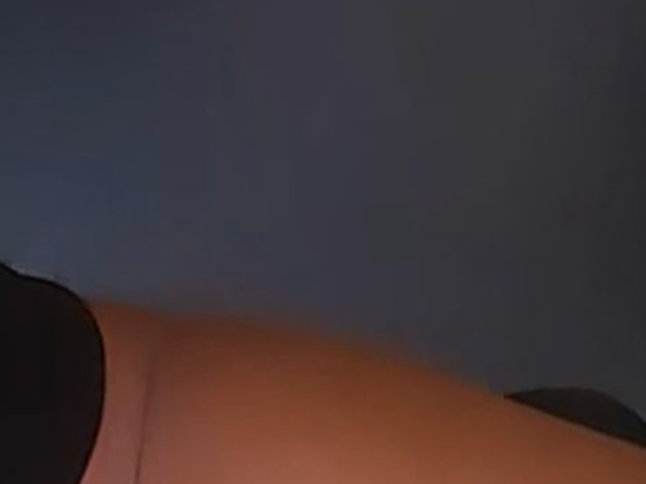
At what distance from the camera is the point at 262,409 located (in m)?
0.275

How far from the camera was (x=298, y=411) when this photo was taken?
27.2cm

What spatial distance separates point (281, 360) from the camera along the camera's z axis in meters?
0.283

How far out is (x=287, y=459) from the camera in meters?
0.266

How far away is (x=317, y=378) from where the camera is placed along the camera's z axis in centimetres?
27.7

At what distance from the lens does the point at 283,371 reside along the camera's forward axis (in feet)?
0.921
